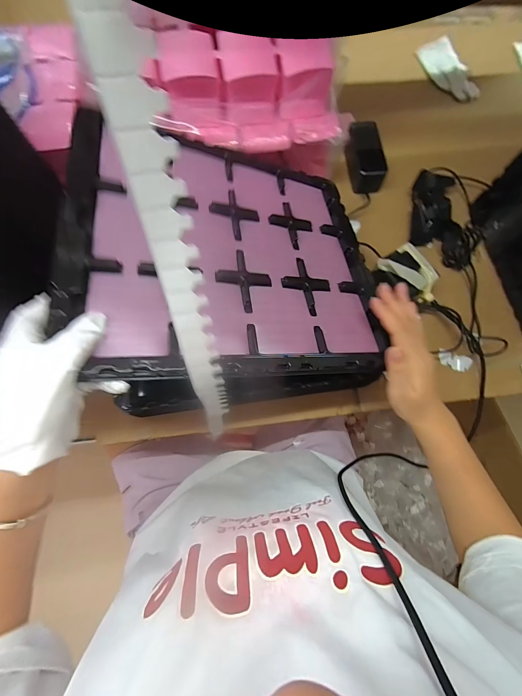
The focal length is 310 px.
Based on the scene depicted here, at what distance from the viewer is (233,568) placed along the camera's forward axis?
245 mm

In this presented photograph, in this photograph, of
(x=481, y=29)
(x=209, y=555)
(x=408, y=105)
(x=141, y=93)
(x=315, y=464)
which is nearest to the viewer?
(x=141, y=93)

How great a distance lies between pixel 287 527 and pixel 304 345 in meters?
0.181

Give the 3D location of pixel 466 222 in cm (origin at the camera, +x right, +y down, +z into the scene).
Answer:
(38.5, -23.5, 57.2)

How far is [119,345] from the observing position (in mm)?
289

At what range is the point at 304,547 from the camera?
0.259 metres

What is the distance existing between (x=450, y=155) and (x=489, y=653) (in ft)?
2.352

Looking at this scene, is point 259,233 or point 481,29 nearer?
point 259,233

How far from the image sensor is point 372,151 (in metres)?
0.565

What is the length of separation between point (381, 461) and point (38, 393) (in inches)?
35.54

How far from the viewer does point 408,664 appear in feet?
0.585

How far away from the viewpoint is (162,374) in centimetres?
28.6

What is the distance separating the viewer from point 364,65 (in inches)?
27.18

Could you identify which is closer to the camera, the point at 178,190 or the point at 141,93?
the point at 141,93

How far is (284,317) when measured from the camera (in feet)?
1.165

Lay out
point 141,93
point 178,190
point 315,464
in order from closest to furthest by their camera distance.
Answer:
point 141,93, point 178,190, point 315,464

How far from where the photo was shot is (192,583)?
0.236m

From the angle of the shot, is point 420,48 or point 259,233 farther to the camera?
point 420,48

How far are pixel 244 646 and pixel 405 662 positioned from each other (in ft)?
0.323

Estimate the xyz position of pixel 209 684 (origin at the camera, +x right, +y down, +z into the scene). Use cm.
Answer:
(-3.1, 20.1, 18.3)

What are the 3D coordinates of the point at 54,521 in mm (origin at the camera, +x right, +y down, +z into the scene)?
(-354, 298, 526)

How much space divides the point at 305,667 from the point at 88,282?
1.119ft

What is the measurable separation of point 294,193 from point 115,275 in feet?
0.997
